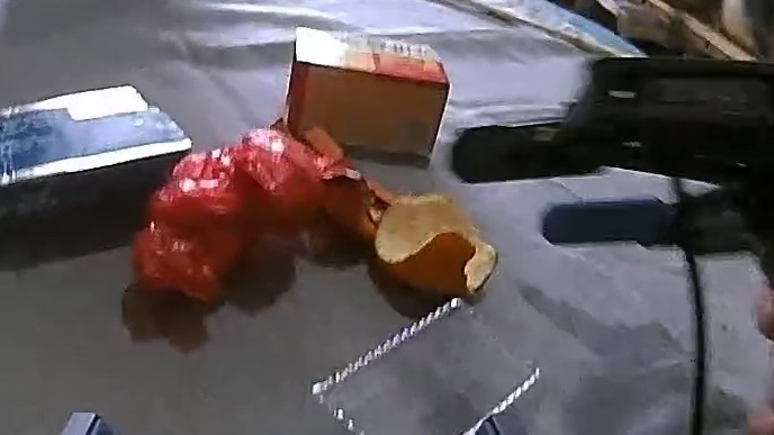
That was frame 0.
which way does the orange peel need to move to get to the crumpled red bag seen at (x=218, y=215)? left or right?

Left

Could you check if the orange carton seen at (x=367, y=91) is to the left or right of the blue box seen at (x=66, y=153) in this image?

Right

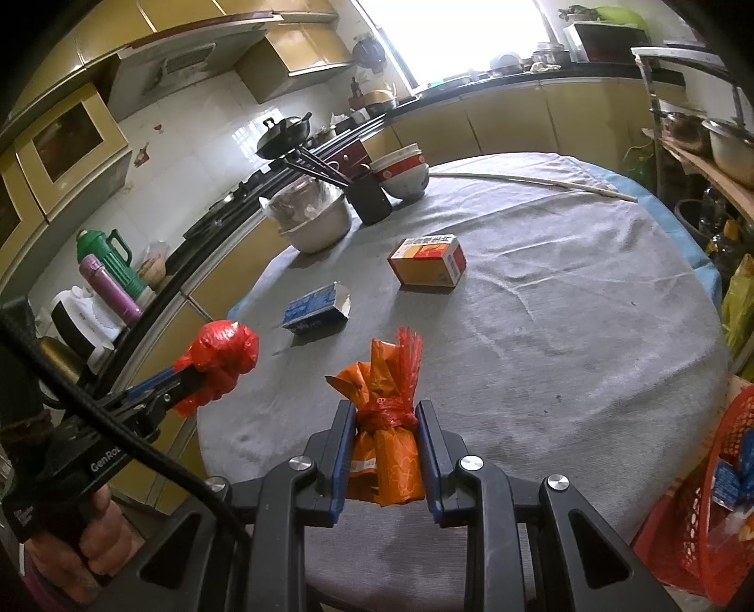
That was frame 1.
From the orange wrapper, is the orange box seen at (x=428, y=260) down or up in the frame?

Up

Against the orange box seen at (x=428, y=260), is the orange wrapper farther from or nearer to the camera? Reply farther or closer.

Closer

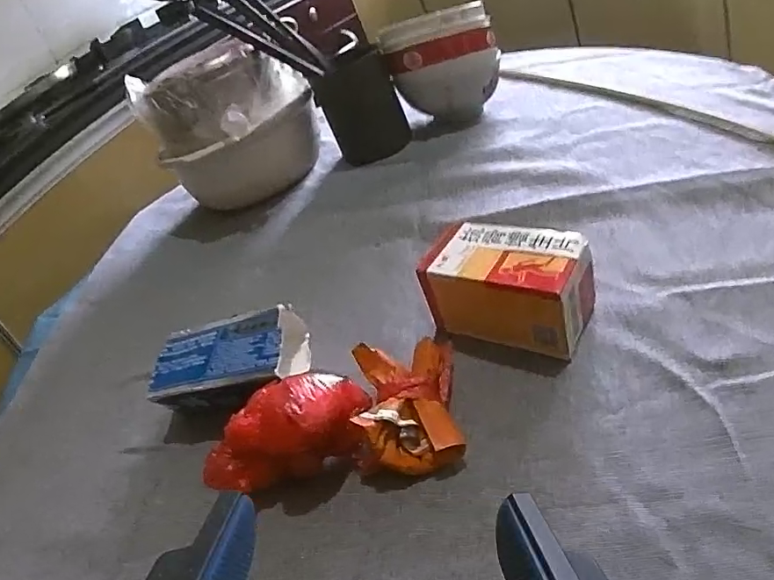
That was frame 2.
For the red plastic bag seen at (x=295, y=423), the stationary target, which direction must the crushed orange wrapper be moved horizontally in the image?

Left

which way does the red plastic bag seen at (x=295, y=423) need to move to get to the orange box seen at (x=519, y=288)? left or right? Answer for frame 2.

Right

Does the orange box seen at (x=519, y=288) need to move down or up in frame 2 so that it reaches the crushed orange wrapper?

Down

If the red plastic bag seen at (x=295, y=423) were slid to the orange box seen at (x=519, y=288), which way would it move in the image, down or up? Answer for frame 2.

Up

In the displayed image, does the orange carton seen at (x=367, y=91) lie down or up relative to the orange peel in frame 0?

Up

